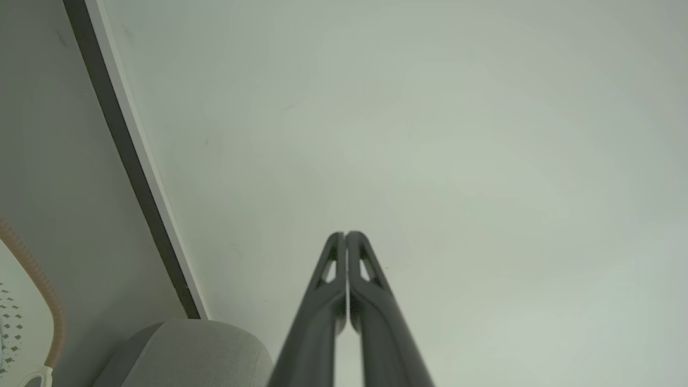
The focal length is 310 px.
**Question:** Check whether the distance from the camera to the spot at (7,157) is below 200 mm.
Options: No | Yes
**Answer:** No

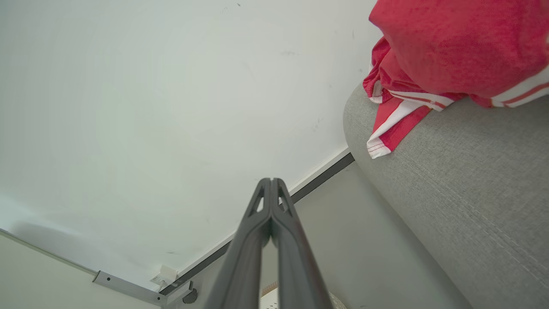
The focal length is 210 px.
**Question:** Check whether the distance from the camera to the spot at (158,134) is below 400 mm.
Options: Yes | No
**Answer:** No

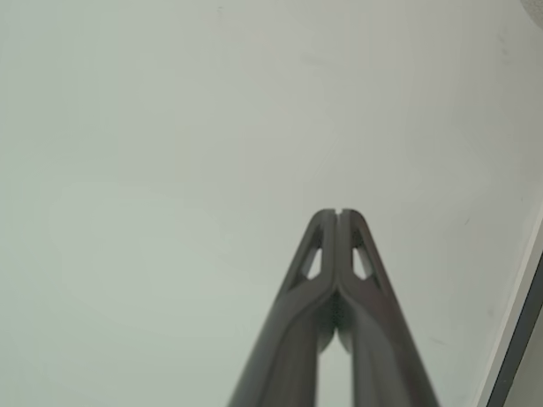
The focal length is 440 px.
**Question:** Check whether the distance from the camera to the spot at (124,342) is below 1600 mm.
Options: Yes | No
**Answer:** Yes

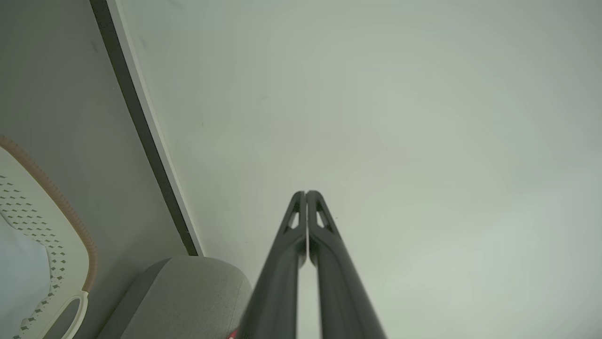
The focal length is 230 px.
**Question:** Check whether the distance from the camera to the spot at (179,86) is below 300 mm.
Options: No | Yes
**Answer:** No

